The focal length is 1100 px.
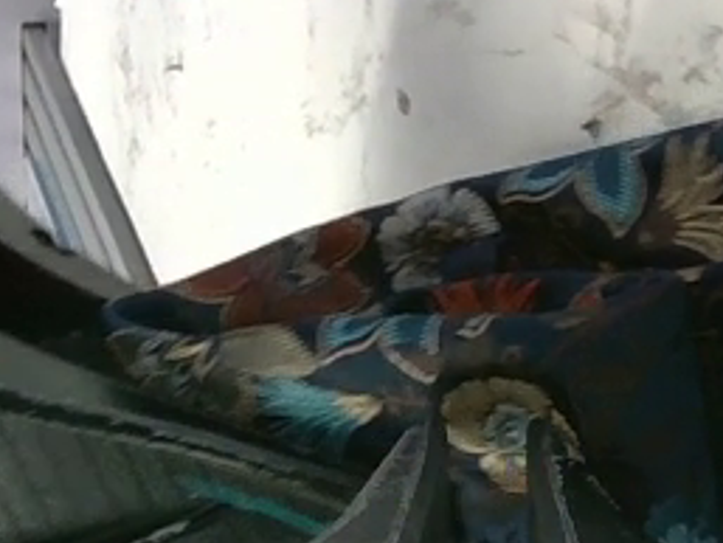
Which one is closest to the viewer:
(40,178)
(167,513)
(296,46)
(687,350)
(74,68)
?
(687,350)

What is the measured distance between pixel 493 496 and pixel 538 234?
4.4cm

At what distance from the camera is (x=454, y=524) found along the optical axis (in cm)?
14.8

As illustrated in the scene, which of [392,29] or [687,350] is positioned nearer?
[687,350]

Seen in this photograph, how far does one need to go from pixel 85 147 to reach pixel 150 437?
0.377 m

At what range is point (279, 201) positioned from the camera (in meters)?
0.300

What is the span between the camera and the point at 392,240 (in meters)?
0.176

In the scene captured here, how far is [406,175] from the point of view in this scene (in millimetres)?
231

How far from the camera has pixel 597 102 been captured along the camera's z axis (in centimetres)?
16.9

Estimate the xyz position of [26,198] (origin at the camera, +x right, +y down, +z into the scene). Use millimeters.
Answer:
(-188, -41, 654)

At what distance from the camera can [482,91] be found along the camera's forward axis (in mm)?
198

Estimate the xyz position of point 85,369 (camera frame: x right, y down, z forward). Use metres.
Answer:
(-0.039, 0.014, 0.162)

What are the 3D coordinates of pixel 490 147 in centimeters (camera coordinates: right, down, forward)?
(2.4, -2.2, 20.0)

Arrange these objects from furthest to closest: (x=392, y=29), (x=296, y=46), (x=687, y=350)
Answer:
(x=296, y=46), (x=392, y=29), (x=687, y=350)

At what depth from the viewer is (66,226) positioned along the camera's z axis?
0.569 metres

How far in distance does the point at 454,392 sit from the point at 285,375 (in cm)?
2.7

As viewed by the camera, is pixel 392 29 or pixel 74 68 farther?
pixel 74 68

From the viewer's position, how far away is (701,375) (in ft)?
0.458

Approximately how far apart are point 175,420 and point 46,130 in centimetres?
44.8

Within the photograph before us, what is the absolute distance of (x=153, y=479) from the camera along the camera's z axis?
0.159 meters

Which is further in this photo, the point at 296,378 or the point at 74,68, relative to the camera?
the point at 74,68

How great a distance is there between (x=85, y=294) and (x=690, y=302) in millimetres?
100

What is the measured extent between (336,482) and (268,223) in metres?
0.164
